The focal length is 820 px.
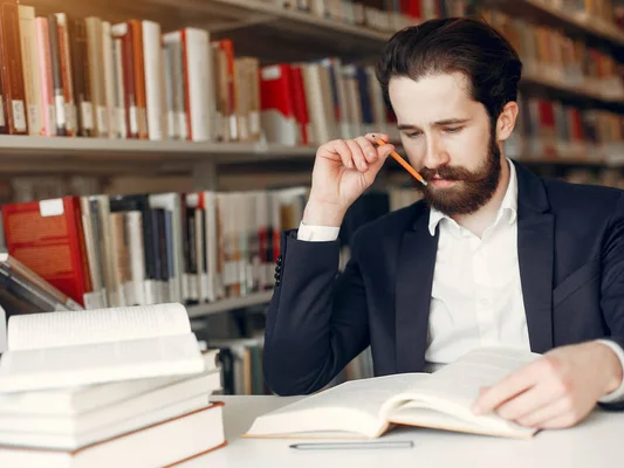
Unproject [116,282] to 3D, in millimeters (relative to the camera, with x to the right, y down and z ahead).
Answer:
(-425, 106, 1772)

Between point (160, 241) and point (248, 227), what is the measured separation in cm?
33

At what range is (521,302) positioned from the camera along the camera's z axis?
1.54 m

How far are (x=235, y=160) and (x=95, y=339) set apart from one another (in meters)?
1.58

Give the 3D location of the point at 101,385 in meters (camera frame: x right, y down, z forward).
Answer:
(-0.22, 0.16, 0.86)

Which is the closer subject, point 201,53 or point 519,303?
point 519,303

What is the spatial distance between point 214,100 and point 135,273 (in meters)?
0.51

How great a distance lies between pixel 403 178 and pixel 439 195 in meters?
1.58

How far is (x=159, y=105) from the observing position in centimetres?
190

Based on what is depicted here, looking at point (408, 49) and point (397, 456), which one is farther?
point (408, 49)

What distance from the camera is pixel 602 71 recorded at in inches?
194

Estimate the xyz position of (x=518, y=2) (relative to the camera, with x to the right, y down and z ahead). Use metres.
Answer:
(0.99, -1.11, 3.90)

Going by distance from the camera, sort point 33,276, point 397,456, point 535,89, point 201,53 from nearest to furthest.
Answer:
point 397,456, point 33,276, point 201,53, point 535,89

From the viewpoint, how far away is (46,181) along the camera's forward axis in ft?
7.40

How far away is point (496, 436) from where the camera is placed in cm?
95

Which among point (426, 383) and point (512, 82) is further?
point (512, 82)

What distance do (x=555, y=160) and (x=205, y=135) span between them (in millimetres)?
2516

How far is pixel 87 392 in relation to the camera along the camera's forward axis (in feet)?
2.77

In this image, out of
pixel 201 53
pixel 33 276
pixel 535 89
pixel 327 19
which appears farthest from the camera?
pixel 535 89

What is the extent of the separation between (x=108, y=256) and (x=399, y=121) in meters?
0.69

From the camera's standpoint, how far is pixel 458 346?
1546 mm

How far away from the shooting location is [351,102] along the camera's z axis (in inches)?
102

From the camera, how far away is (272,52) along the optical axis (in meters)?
2.83
